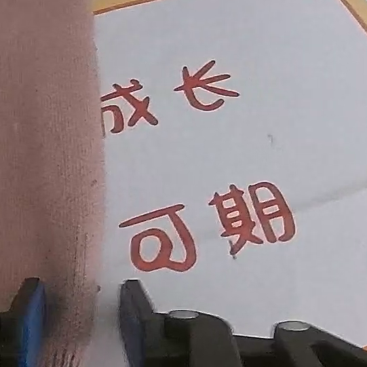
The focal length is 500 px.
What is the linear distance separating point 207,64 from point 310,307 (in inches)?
4.49

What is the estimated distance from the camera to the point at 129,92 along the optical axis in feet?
0.704

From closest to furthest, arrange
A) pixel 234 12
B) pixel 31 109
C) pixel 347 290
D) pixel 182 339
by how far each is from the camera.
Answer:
pixel 182 339 < pixel 347 290 < pixel 31 109 < pixel 234 12

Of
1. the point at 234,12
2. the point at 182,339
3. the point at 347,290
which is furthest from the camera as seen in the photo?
the point at 234,12

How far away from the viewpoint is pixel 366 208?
187 millimetres

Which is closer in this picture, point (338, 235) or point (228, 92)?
point (338, 235)

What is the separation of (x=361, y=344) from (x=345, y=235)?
0.134ft

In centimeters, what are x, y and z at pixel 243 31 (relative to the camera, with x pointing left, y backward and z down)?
(-3.0, -23.3, -7.2)

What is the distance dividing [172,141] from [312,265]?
7.3cm

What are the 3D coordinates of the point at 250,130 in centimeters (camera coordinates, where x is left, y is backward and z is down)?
(-2.8, -20.4, -2.1)

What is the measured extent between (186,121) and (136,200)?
0.135ft

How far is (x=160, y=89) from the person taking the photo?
0.705 feet

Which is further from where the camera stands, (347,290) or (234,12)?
(234,12)

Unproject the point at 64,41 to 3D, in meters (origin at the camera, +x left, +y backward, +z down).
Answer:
(0.052, -0.217, -0.064)

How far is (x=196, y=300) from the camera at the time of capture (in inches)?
6.66

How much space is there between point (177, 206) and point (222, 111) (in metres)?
0.048

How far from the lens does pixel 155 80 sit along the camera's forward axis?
8.56 inches

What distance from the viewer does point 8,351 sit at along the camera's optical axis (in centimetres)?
8.4

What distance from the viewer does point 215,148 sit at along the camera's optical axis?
7.86 inches

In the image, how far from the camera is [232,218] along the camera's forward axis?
7.28 inches

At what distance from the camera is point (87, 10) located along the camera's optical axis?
8.97 inches
